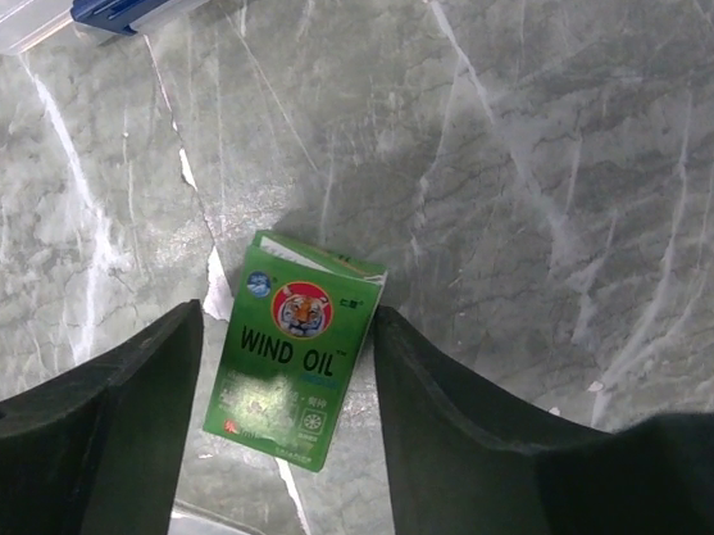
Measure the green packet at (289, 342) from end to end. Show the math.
Real size ≈ 5.5 cm
Edge pixels: (255, 447), (321, 250)
Size in the image = √((321 − 255)² + (447 − 250)²) = 208 px
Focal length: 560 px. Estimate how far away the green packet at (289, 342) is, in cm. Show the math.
Depth = focal length × real size ÷ size in the image = 560 × 5.5 ÷ 208 = 14.8 cm
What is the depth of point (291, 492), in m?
0.172
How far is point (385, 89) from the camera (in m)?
0.140
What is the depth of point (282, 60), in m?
0.144
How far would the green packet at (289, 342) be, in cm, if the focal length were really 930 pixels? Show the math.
Depth = focal length × real size ÷ size in the image = 930 × 5.5 ÷ 208 = 24.6 cm
